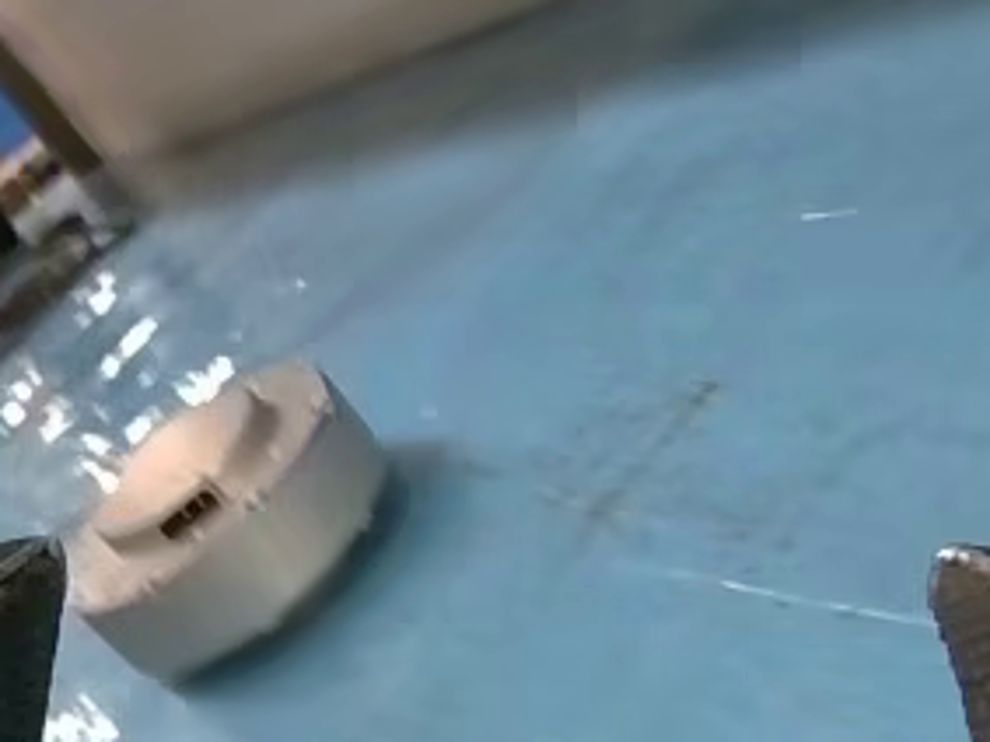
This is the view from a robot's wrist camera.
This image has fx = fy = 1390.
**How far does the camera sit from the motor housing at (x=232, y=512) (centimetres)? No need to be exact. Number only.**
37

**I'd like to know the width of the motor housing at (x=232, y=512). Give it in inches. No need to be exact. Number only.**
4

